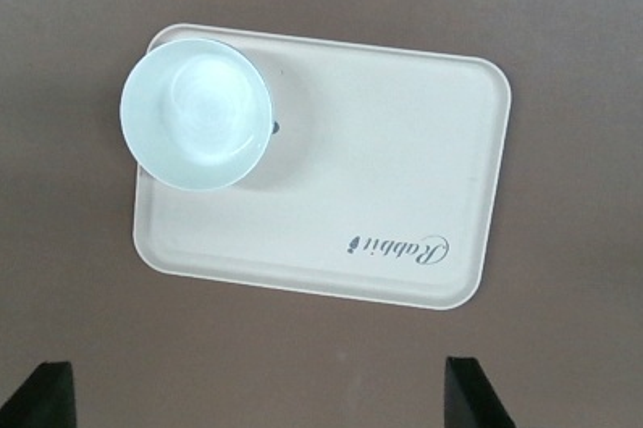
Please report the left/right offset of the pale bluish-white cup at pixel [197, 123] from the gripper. 0.078 meters left
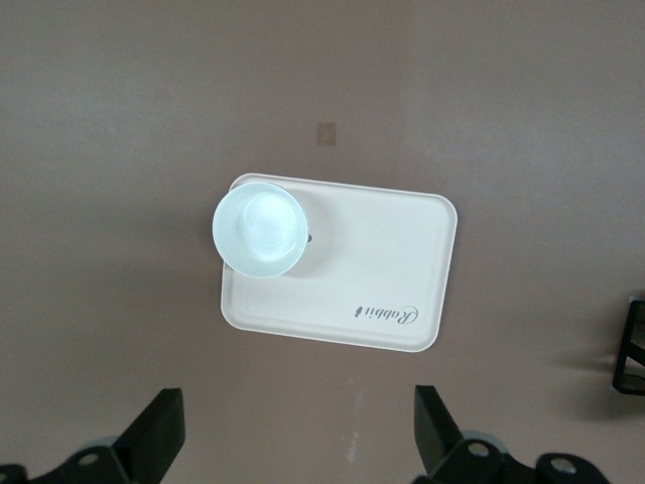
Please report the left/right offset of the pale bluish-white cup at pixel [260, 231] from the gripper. 0.078 meters left
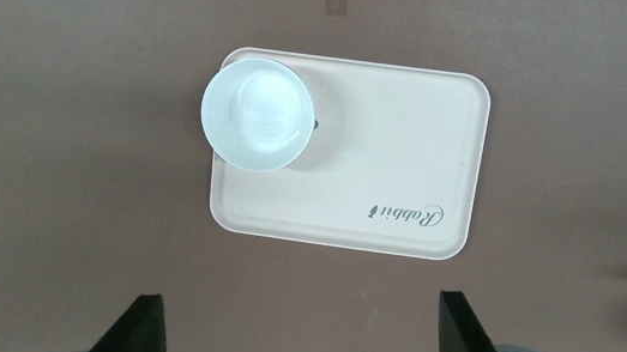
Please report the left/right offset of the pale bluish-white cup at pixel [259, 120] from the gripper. 0.074 meters left
